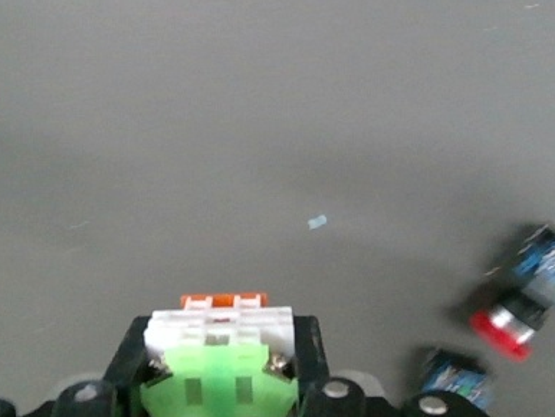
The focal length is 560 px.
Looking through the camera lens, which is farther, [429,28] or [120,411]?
[429,28]

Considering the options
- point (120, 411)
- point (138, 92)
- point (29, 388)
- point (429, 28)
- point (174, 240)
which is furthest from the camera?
point (29, 388)

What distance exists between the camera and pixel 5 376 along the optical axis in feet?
1.359

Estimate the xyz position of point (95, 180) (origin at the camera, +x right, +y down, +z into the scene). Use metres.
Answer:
(-0.117, -0.018, 0.355)

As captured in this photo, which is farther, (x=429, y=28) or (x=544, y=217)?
(x=544, y=217)

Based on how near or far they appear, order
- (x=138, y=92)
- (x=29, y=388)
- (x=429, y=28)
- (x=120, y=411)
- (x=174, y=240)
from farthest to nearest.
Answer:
(x=29, y=388), (x=174, y=240), (x=138, y=92), (x=429, y=28), (x=120, y=411)

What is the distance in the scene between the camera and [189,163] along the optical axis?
34.6 cm

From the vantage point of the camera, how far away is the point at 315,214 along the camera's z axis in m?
0.353

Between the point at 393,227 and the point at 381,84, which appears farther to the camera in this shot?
the point at 393,227

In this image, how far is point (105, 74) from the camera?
0.329m

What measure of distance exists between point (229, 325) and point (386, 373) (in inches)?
11.08

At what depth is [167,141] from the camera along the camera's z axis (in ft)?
1.123

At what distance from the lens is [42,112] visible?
340 mm

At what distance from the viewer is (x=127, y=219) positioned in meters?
0.363

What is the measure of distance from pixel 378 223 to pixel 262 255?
7.7 centimetres

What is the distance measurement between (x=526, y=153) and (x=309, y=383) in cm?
26.0

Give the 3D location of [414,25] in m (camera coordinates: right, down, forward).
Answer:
(0.078, -0.104, 0.310)

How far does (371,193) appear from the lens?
13.62 inches

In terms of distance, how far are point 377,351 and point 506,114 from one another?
0.577 ft

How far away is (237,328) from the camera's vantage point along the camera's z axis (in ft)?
0.444

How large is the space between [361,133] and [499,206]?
9.6cm

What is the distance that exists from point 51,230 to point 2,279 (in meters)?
0.055

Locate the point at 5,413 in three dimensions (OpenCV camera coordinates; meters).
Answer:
(-0.054, 0.040, 0.112)
